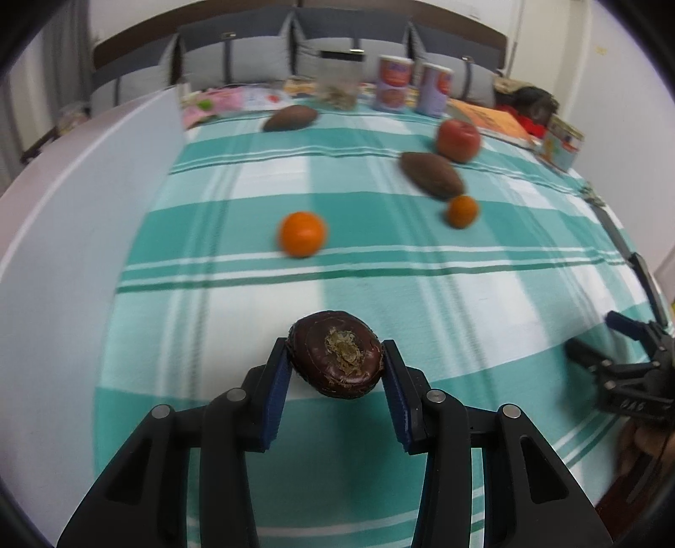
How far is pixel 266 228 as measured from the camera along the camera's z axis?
7.89 inches

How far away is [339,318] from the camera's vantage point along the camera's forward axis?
11.4cm

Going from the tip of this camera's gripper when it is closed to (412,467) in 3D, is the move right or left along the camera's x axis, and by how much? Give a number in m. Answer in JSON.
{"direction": "right", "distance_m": 0.041}

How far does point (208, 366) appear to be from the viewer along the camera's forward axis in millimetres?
132

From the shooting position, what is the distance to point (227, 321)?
15.0 cm

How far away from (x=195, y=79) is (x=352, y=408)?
1.364 metres

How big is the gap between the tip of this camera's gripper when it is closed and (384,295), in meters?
0.056

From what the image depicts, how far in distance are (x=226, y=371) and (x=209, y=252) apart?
9.6cm

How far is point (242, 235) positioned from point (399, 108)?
0.415 meters

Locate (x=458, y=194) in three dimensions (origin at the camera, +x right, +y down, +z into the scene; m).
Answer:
(0.122, -0.082, 0.225)

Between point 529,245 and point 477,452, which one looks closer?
point 477,452

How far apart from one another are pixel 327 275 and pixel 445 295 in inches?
3.29

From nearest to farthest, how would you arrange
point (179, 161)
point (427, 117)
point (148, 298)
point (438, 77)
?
point (148, 298)
point (179, 161)
point (438, 77)
point (427, 117)

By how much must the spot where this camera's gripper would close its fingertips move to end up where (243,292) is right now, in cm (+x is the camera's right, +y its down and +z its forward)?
(-5.9, -2.6, 3.3)

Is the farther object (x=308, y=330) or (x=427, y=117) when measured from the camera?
(x=427, y=117)

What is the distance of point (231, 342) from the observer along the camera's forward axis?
0.142 meters

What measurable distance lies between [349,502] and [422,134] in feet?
1.494

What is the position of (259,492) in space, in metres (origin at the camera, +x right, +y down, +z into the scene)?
(-0.037, 0.105, 0.092)

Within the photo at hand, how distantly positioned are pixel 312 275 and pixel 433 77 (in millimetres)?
486

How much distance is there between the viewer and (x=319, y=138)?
31.4 centimetres

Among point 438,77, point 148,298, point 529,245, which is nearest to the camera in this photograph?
point 148,298

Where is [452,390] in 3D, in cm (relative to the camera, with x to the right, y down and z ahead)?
(6.8, 6.4, 13.0)

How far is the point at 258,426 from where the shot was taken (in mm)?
65

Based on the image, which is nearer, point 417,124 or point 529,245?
point 529,245

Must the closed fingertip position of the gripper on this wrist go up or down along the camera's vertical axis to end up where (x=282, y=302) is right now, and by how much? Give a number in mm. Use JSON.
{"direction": "up", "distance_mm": 20}

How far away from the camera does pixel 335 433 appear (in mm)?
115

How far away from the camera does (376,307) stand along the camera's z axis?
0.530ft
